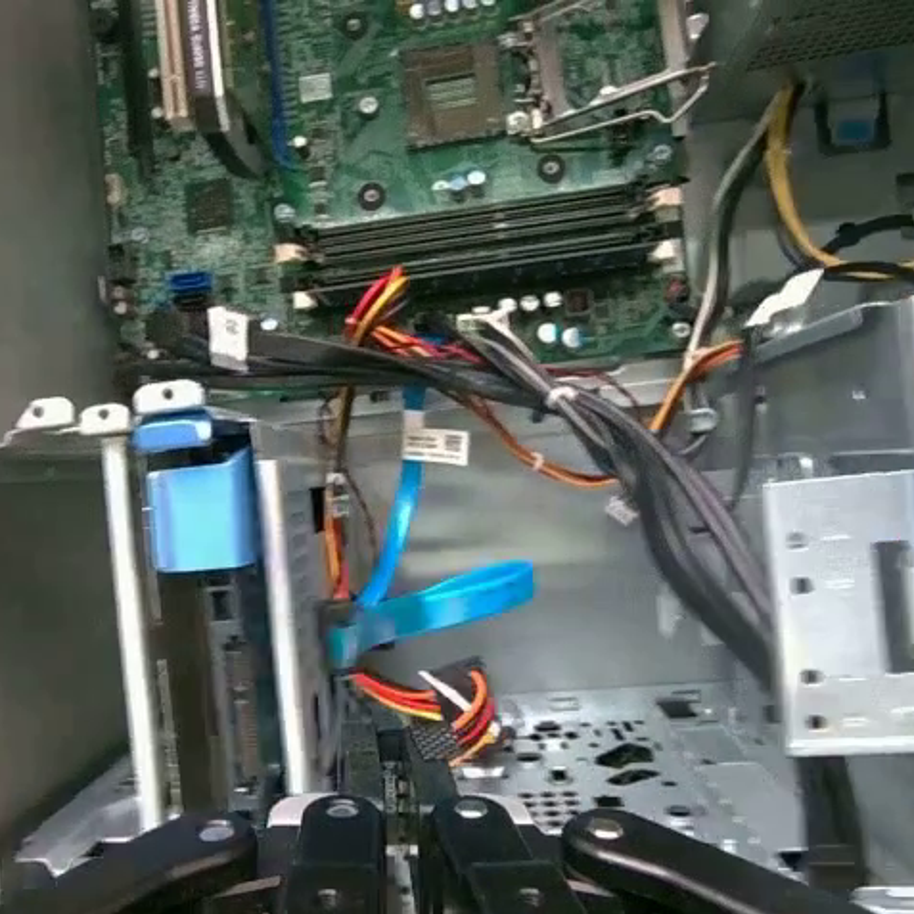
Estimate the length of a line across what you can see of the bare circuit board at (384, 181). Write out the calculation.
Real span ≈ 24.3 cm
Endpoints: (106, 181), (677, 181)
Span in the image = 677 - 106 = 571 px
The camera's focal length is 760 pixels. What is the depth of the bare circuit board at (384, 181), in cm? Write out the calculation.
Depth = focal length * real span / span in the image = 760 * 24.3 / 571 = 32.3 cm
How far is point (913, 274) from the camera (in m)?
0.238
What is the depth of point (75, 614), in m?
0.286
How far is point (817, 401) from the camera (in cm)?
20.7
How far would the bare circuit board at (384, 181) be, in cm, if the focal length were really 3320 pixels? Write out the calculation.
Depth = focal length * real span / span in the image = 3320 * 24.3 / 571 = 141.3 cm
